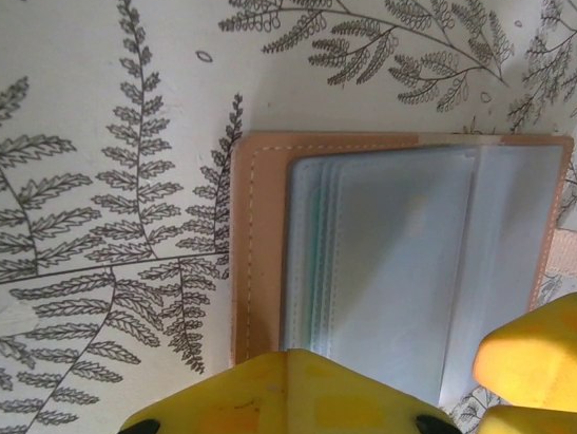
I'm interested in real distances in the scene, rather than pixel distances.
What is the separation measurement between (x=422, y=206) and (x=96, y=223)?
8.0cm

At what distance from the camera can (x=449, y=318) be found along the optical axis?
13.5 cm

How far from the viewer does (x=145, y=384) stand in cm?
8.6

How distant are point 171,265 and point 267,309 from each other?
0.079 ft

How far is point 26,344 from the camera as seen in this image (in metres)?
0.070

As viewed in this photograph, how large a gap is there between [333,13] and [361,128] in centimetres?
2.8

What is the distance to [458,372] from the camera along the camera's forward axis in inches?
5.87

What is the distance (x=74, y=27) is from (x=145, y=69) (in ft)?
0.040

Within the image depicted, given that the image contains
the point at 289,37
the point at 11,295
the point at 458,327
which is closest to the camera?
the point at 11,295

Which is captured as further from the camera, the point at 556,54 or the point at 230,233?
the point at 556,54

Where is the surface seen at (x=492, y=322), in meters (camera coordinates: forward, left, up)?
(0.160, -0.079, -0.041)

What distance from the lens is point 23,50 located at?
60mm

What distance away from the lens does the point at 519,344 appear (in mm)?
115

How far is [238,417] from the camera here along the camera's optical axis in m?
0.068

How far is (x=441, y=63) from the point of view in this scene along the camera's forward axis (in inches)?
4.71

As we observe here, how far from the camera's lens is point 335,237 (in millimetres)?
95

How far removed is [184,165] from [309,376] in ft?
0.154

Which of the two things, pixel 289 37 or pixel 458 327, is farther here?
pixel 458 327

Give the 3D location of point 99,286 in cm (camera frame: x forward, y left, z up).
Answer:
(7.5, 3.5, -1.3)

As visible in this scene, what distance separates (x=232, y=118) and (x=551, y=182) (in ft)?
0.476

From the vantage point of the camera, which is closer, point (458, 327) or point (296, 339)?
point (296, 339)

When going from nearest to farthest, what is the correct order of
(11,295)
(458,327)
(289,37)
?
(11,295) < (289,37) < (458,327)

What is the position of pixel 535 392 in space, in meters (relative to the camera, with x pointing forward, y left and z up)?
(0.117, -0.070, -0.050)
